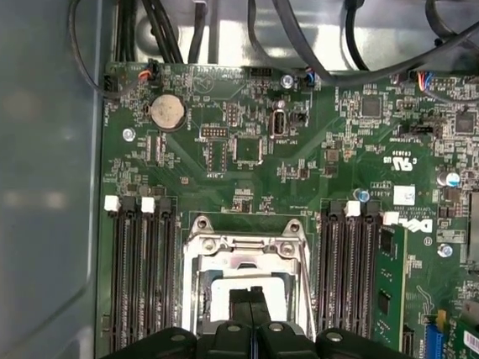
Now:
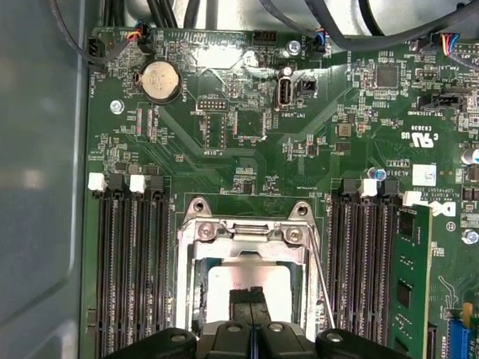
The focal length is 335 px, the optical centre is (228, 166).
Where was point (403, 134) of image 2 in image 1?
[385, 159]
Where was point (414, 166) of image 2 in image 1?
[395, 187]
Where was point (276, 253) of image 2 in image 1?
[271, 265]
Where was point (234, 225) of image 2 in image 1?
[234, 241]
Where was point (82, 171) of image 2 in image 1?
[98, 192]
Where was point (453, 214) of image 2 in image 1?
[430, 230]
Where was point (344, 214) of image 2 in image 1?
[332, 231]
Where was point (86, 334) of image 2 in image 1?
[101, 338]
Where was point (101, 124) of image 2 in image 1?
[114, 150]
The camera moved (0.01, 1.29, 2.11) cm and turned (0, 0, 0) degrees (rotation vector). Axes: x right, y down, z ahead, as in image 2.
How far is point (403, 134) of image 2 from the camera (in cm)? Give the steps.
In image 1: (385, 159)
Lens distortion: small
Without the rotation = (385, 159) rotated by (0, 0, 0) degrees = (385, 159)
Parallax in y = 159 - 134 = 25 px
Pixels from centre = 159 - 166 = -7 px
Depth = (focal length · move down - pixels from centre · move ahead) / parallax = (335 · 1.29 - (-7) · 2.11) / 25 = (432.15 - (-14.77)) / 25 = 446.92 / 25 = 17.9 cm
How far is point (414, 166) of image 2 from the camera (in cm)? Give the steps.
In image 1: (395, 187)
Lens distortion: small
Without the rotation = (395, 187) rotated by (0, 0, 0) degrees = (395, 187)
Parallax in y = 187 - 166 = 21 px
Pixels from centre = 187 - 166 = 21 px
Depth = (focal length · move down - pixels from centre · move ahead) / parallax = (335 · 1.29 - 21 · 2.11) / 21 = (432.15 - 44.31) / 21 = 387.84 / 21 = 18.5 cm
